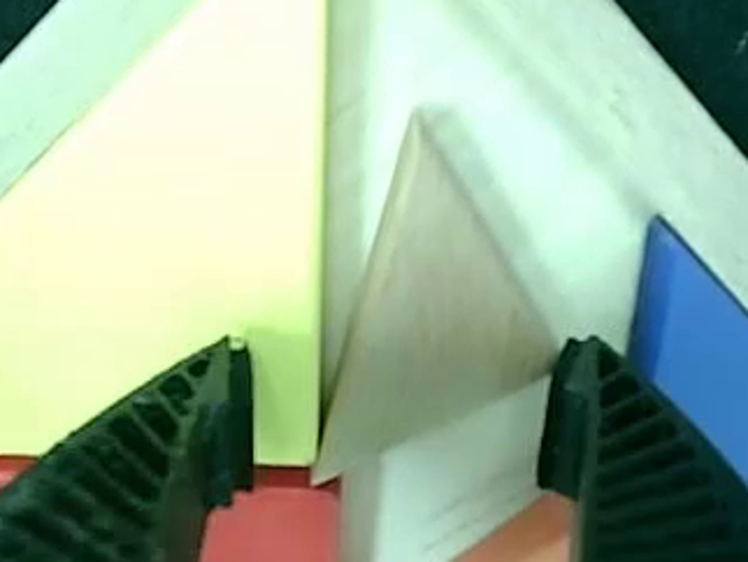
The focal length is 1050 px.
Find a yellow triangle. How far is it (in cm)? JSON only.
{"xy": [159, 233], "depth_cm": 12.7}
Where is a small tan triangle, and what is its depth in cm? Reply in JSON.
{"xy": [447, 333], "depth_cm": 13.3}
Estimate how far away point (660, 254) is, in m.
0.126
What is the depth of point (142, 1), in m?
0.116
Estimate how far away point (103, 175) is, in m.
0.124
